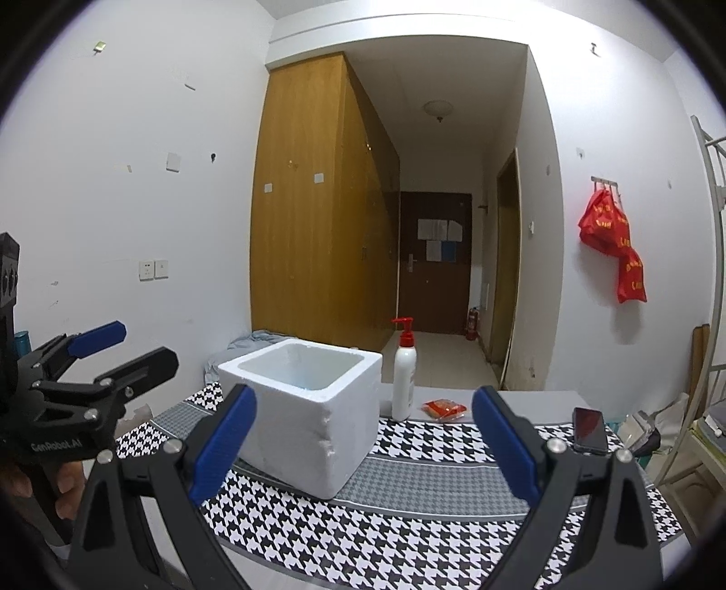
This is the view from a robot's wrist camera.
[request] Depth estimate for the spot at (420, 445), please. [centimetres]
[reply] 43.2 centimetres
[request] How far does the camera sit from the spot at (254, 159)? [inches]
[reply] 62.7 inches
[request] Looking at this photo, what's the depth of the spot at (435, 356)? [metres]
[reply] 3.076 metres
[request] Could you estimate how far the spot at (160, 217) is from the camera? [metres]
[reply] 0.996 metres
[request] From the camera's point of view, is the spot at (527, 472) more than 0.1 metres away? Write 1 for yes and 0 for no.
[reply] 0
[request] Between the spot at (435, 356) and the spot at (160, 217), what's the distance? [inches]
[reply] 114.1 inches
